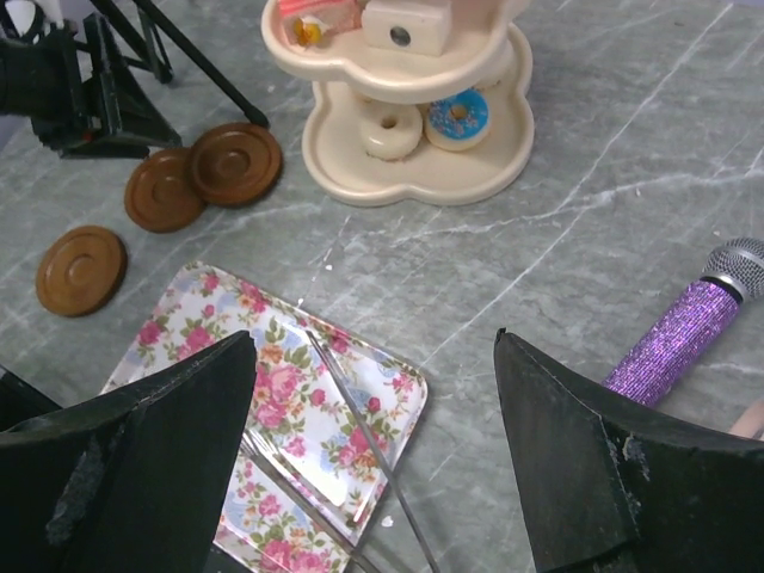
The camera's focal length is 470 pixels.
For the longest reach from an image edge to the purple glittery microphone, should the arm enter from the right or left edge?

left

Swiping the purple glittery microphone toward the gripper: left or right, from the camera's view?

left

